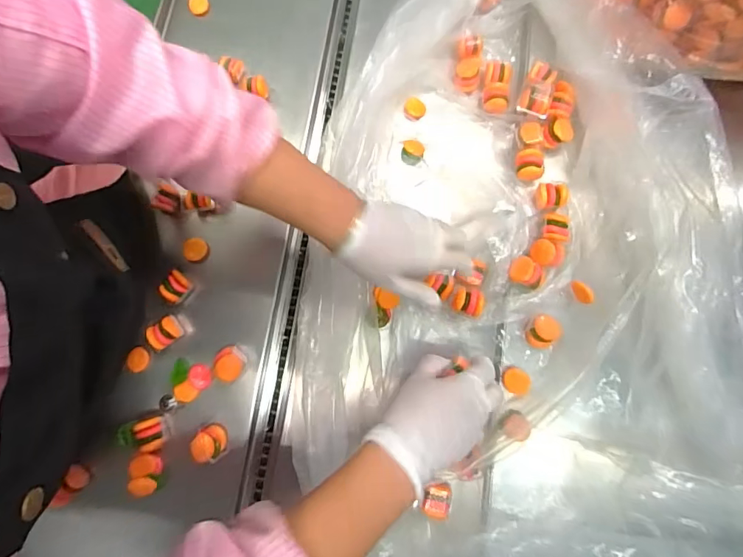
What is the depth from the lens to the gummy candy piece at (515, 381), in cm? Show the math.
Edges: (515, 366), (515, 396)
True size parallel to the image plane ≈ 3.3 cm
Size in pixels = 396 − 366 = 30 px
Focal length ≈ 450 px
Distance = focal length × true size ÷ size in pixels = 450 × 3.3 ÷ 30 = 49.5 cm
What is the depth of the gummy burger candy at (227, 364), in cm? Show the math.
Edges: (229, 346), (229, 383)
True size parallel to the image plane ≈ 4.2 cm
Size in pixels = 383 − 346 = 37 px
Distance = focal length × true size ÷ size in pixels = 450 × 4.2 ÷ 37 = 51.1 cm
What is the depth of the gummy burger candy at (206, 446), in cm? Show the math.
Edges: (209, 424), (209, 463)
True size parallel to the image plane ≈ 4.3 cm
Size in pixels = 463 − 424 = 39 px
Distance = focal length × true size ÷ size in pixels = 450 × 4.3 ÷ 39 = 49.6 cm
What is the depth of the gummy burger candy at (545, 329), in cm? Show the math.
Edges: (525, 331), (562, 331)
True size parallel to the image plane ≈ 4.0 cm
Size in pixels = 562 − 525 = 37 px
Distance = focal length × true size ÷ size in pixels = 450 × 4.0 ÷ 37 = 48.6 cm
